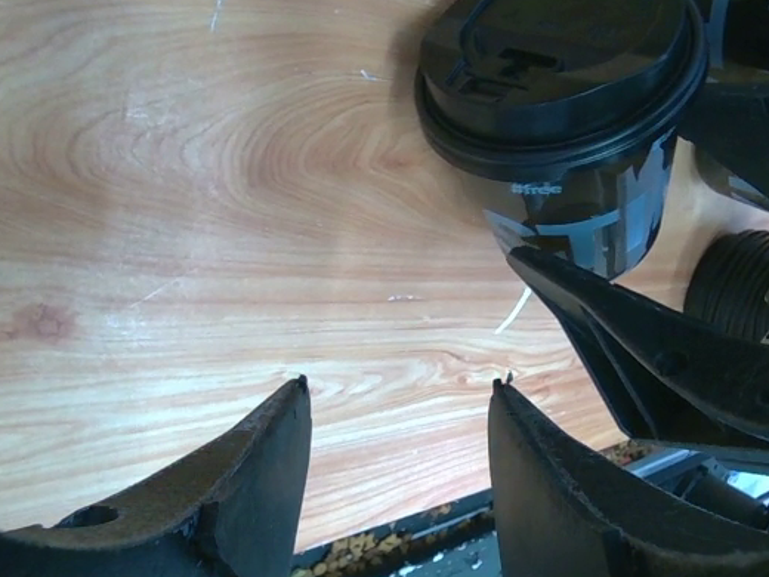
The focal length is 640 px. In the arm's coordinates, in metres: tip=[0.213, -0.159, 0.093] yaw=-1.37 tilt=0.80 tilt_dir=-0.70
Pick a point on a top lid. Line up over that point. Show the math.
Top lid: pixel (565, 52)
Where the gripper would land: (233, 283)
Offset right in the picture ≈ 0.084 m
Offset up in the picture ≈ 0.072 m
Picture right, in the arm's axes = (cos(yaw), sin(yaw)) = (cos(-1.37), sin(-1.37)) = (0.199, -0.980)
Picture up, in the arm's axes = (-sin(yaw), cos(yaw)) = (0.980, 0.199)
Move = offset right × picture right + offset up × picture up = 0.084 × (0.199, -0.980) + 0.072 × (0.980, 0.199) = (0.087, -0.068) m
Goal = tip + move = (0.213, -0.159) + (0.087, -0.068) = (0.300, -0.227) m
Length of the move = √(0.087² + (-0.068)²) = 0.110 m
Already lined up (within 0.02 m)? 0.110 ≥ 0.02, so no
